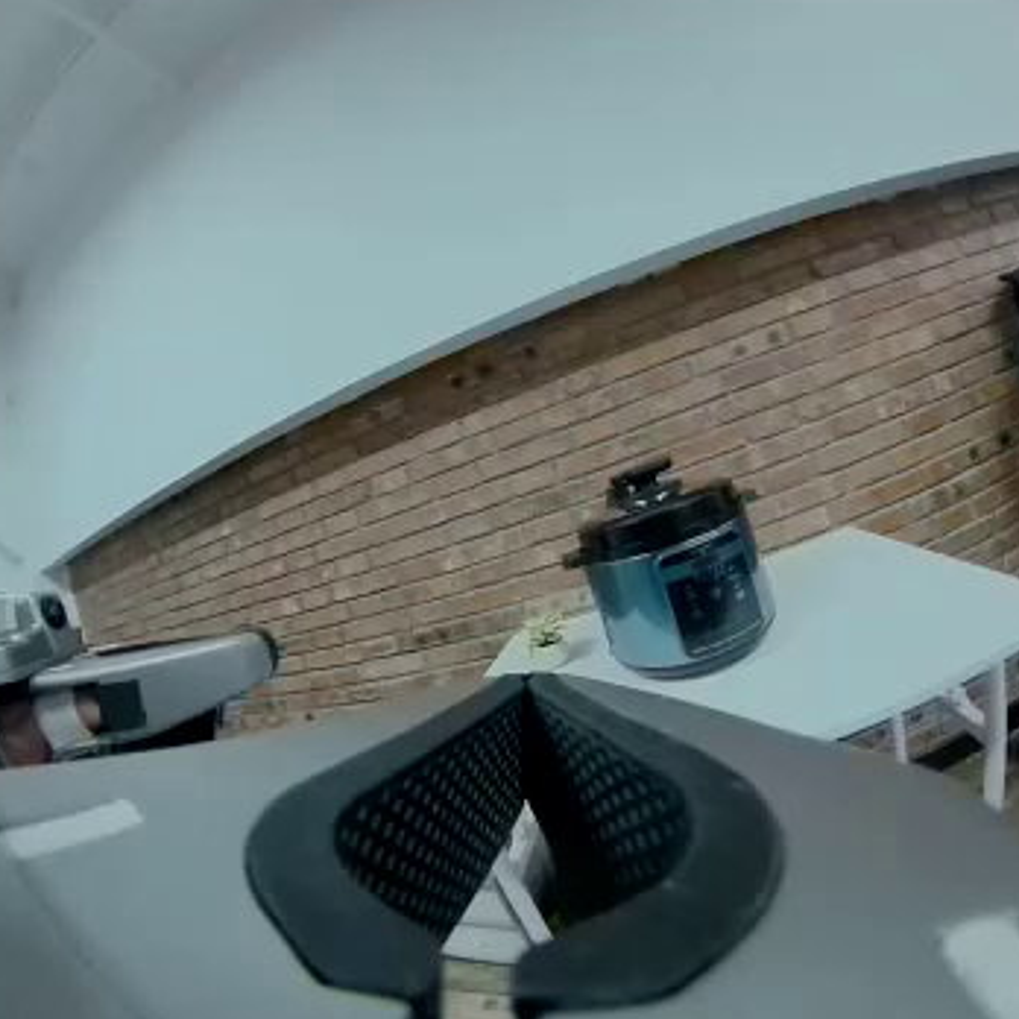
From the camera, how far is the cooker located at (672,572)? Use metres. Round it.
About 0.50 metres.
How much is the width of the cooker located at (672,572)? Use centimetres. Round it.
About 23 centimetres.
